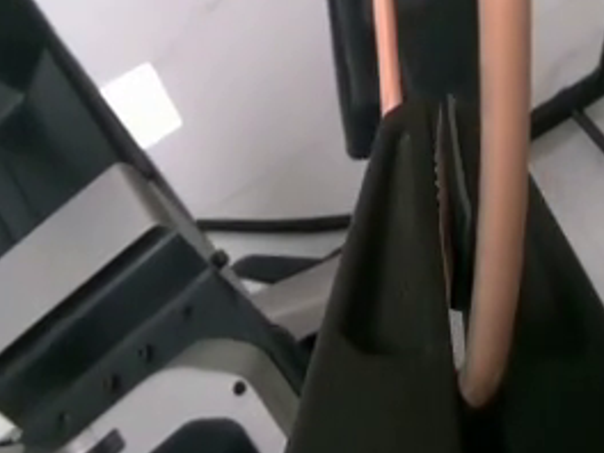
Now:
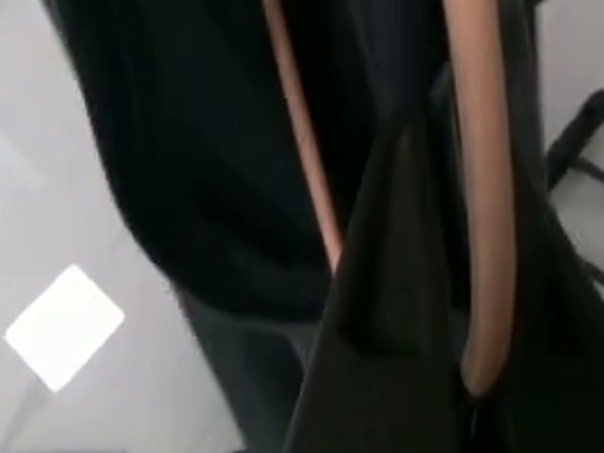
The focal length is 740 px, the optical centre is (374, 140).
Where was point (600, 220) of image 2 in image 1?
out of view
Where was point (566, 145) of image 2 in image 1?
out of view
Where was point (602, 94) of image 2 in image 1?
out of view
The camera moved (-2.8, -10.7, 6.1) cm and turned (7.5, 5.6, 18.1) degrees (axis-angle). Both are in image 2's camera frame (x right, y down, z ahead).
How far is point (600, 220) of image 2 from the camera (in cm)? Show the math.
Match in image 1: out of view, so can't triangulate
Estimated depth ≈ 113.7 cm
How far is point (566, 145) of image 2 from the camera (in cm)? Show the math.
Match in image 1: out of view, so can't triangulate
Estimated depth ≈ 118.4 cm
